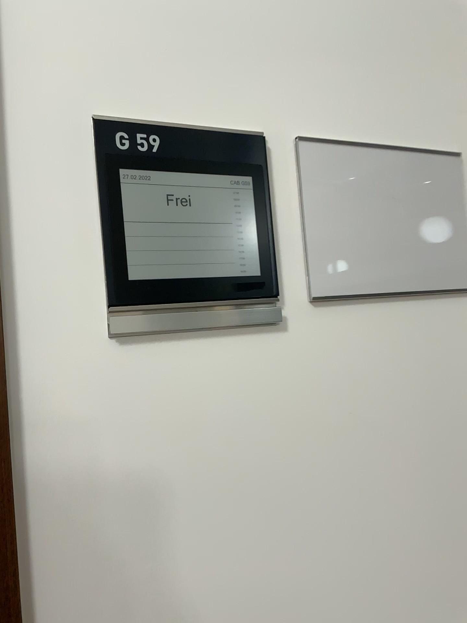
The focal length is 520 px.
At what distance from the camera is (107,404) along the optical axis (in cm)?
55

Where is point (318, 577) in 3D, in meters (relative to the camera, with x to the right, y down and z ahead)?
(0.11, 0.33, 0.64)

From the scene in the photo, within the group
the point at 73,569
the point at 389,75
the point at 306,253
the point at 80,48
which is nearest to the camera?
the point at 73,569

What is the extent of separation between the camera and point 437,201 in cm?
79

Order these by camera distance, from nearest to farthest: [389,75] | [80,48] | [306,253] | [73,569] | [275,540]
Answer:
[73,569]
[80,48]
[275,540]
[306,253]
[389,75]

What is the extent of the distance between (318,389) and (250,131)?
337 millimetres

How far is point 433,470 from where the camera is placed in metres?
0.74

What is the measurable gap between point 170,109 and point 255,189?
14cm

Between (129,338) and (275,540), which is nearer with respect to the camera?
(129,338)

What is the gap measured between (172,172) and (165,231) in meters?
0.07

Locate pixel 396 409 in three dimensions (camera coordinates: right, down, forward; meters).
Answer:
(0.23, 0.14, 0.72)

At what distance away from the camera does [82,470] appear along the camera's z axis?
53cm

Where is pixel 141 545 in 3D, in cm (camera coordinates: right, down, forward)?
(-10, 25, 55)

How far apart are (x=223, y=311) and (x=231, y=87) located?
0.92ft

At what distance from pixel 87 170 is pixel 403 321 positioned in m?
0.47

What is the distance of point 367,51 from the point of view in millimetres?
752

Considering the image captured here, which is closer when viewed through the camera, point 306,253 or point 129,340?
point 129,340

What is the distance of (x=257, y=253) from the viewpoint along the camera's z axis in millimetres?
633

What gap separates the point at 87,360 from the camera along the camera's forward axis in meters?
0.54

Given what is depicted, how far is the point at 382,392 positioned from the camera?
71 centimetres

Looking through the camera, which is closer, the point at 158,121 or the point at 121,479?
the point at 121,479

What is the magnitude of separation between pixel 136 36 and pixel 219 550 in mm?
594

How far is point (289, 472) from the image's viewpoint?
64 centimetres
